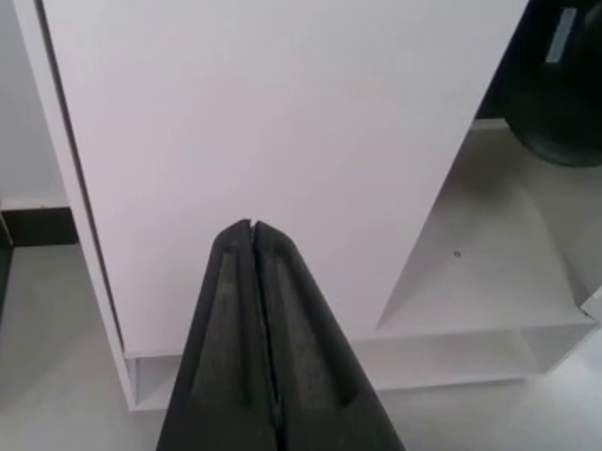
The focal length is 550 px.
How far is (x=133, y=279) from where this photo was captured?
0.364 m

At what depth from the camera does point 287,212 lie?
34.7cm

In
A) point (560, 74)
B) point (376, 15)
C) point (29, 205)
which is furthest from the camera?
point (29, 205)

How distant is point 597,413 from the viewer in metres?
0.619

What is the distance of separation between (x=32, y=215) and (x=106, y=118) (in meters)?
0.421

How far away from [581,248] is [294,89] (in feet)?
1.239

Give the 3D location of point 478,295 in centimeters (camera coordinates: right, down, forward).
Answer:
(16.1, 6.6, 53.4)

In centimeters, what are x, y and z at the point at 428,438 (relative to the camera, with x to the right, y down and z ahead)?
(12.7, 21.7, 56.8)

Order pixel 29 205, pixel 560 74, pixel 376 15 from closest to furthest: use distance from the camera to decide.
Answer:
pixel 376 15 → pixel 560 74 → pixel 29 205

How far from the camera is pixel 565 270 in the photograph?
1.840ft

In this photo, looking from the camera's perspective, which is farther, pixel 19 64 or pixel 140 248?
pixel 19 64

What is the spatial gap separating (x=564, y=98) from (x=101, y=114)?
0.340 metres

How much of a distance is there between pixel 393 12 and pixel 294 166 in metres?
0.096

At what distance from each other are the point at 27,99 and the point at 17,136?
4.8 centimetres

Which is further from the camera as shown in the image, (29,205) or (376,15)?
(29,205)

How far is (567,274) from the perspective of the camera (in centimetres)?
55.8

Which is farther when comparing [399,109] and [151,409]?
[151,409]

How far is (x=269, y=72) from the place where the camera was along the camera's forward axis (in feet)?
0.888

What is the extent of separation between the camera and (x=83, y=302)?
0.604m

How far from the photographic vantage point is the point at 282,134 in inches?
11.84

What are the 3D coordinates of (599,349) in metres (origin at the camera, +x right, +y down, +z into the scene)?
(0.335, 0.143, 0.674)

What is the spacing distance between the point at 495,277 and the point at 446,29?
12.92 inches

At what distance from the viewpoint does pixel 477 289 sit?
0.539m
